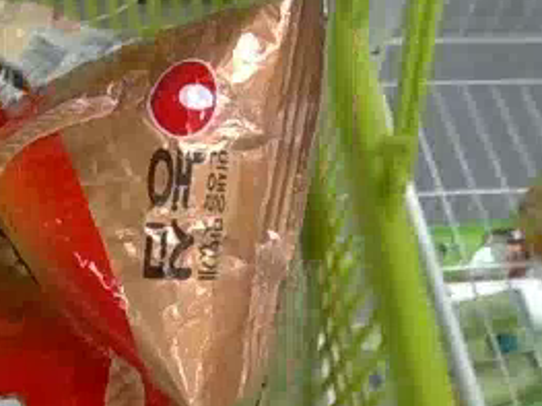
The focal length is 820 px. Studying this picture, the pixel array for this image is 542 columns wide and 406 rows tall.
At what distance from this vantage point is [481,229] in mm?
839

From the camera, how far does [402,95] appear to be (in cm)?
30.4

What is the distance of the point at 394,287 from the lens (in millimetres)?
311

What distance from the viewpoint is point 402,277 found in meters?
0.31

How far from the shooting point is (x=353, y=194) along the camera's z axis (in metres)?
0.35

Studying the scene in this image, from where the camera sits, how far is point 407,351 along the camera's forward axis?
11.83 inches

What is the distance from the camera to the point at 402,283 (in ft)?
1.01

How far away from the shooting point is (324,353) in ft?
1.30
